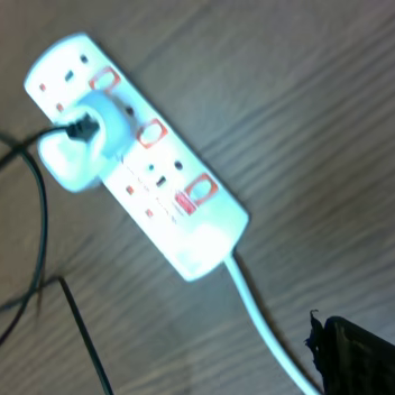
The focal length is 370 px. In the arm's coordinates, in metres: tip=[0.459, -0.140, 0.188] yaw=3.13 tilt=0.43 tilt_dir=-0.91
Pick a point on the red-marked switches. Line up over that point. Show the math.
Red-marked switches: pixel (195, 193)
Where the gripper would land: (212, 228)
Error right in the picture ≈ -0.012 m
Error up in the picture ≈ 0.025 m
Picture right, in the arm's axes = (cos(yaw), sin(yaw)) = (cos(3.13), sin(3.13)) = (-1.000, 0.012)
Picture up, in the arm's axes = (-sin(yaw), cos(yaw)) = (-0.012, -1.000)
Move = error right × picture right + error up × picture up = -0.012 × (-1.000, 0.012) + 0.025 × (-0.012, -1.000) = (0.012, -0.025) m
New position = tip + move = (0.459, -0.140) + (0.012, -0.025) = (0.471, -0.165) m
Length of the move = √(0.012² + (-0.025)²) = 0.028 m
Lined up before the move (within 0.02 m)? 0.028 ≥ 0.02, so no
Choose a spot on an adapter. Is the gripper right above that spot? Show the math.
Adapter: pixel (83, 142)
Where the gripper would land: (212, 228)
Error right in the picture ≈ -0.083 m
Error up in the picture ≈ 0.059 m
Picture right, in the arm's axes = (cos(yaw), sin(yaw)) = (cos(3.13), sin(3.13)) = (-1.000, 0.012)
Picture up, in the arm's axes = (-sin(yaw), cos(yaw)) = (-0.012, -1.000)
Move = error right × picture right + error up × picture up = -0.083 × (-1.000, 0.012) + 0.059 × (-0.012, -1.000) = (0.082, -0.060) m
New position = tip + move = (0.459, -0.140) + (0.082, -0.060) = (0.541, -0.200) m
Length of the move = √(0.082² + (-0.060)²) = 0.102 m
Lined up (within 0.02 m)? 0.102 ≥ 0.02, so no
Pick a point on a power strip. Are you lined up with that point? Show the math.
Power strip: pixel (159, 179)
Where the gripper would land: (212, 228)
Error right in the picture ≈ -0.038 m
Error up in the picture ≈ 0.035 m
Picture right, in the arm's axes = (cos(yaw), sin(yaw)) = (cos(3.13), sin(3.13)) = (-1.000, 0.012)
Picture up, in the arm's axes = (-sin(yaw), cos(yaw)) = (-0.012, -1.000)
Move = error right × picture right + error up × picture up = -0.038 × (-1.000, 0.012) + 0.035 × (-0.012, -1.000) = (0.038, -0.035) m
New position = tip + move = (0.459, -0.140) + (0.038, -0.035) = (0.497, -0.175) m
Length of the move = √(0.038² + (-0.035)²) = 0.052 m
Lined up (within 0.02 m)? 0.052 ≥ 0.02, so no
